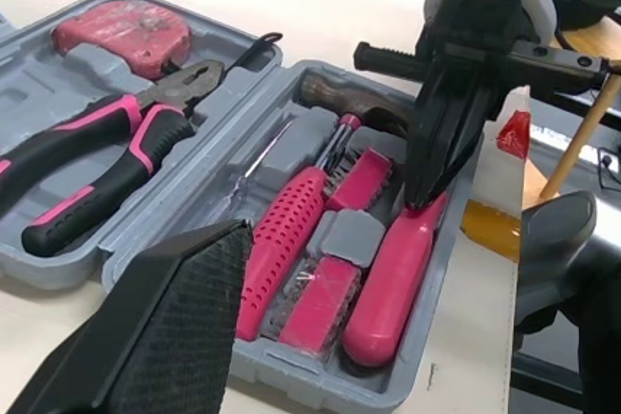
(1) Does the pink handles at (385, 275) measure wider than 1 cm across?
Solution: yes
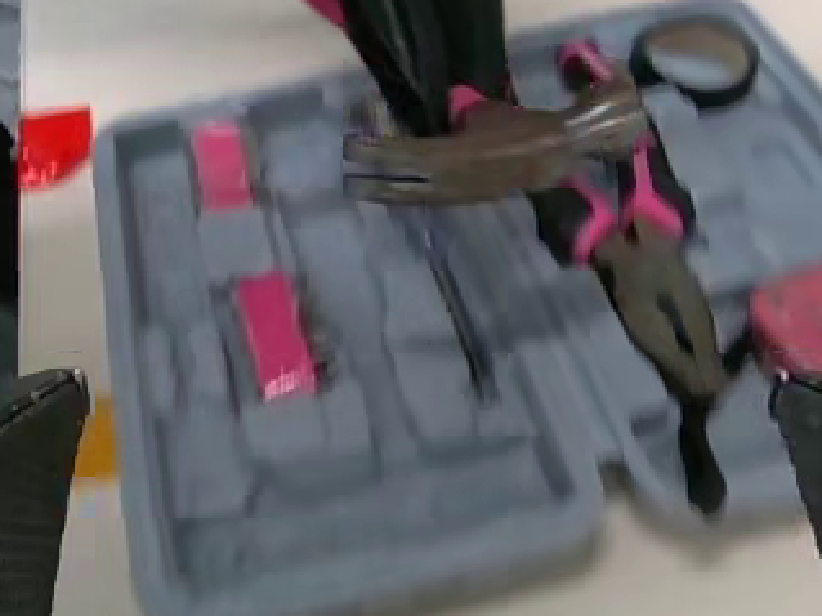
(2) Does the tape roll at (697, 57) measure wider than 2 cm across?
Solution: yes
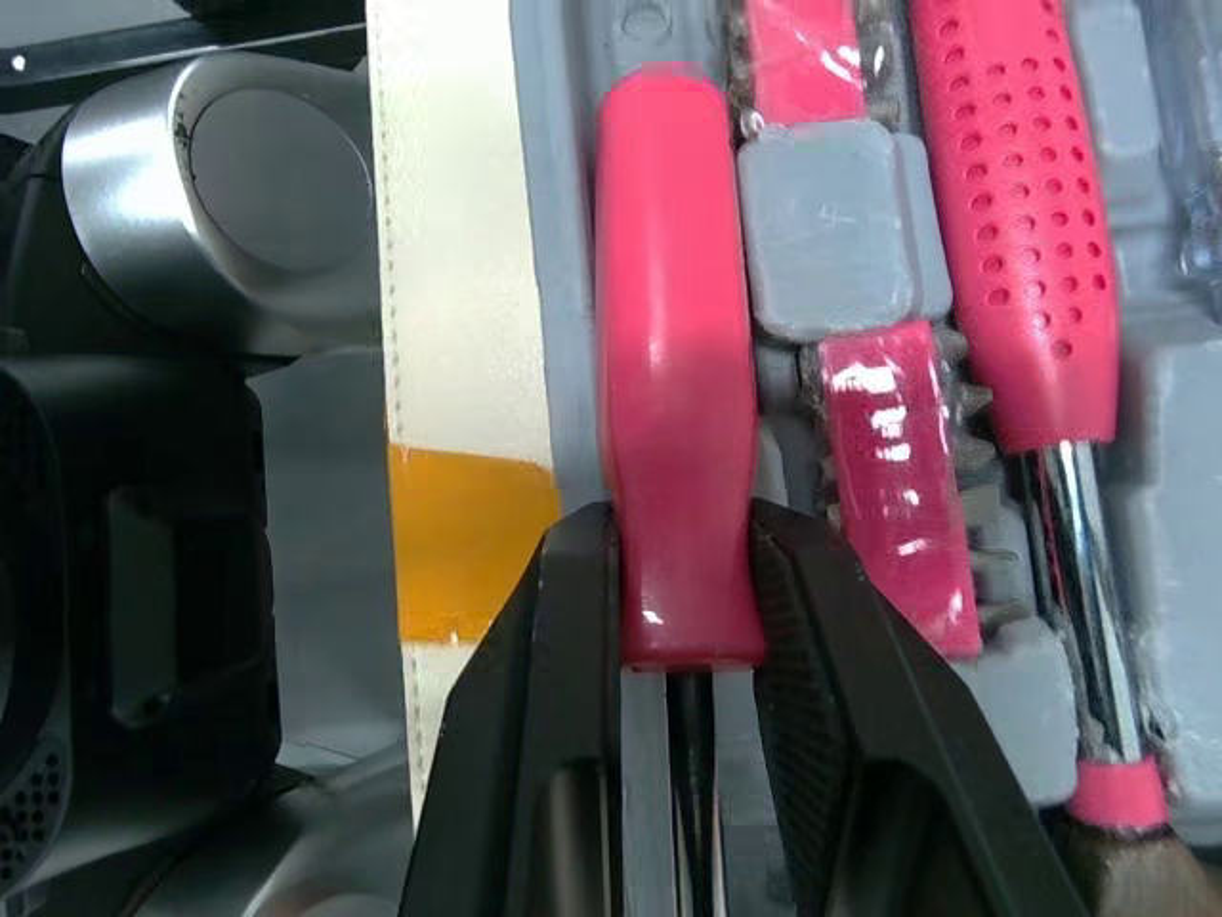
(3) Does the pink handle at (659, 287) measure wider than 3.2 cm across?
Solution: no
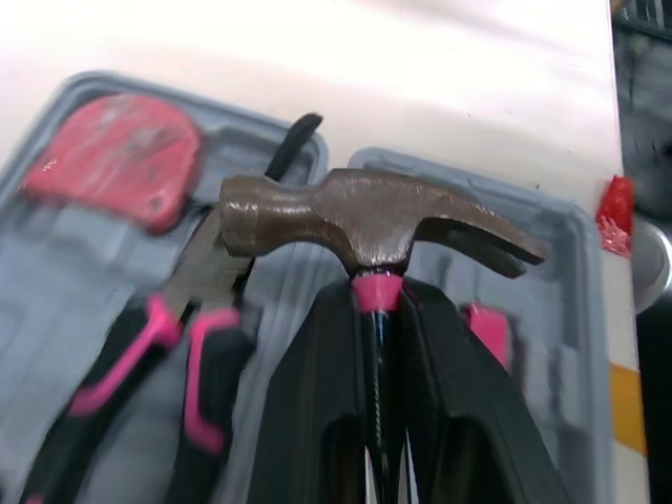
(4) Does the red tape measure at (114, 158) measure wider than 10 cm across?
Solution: no
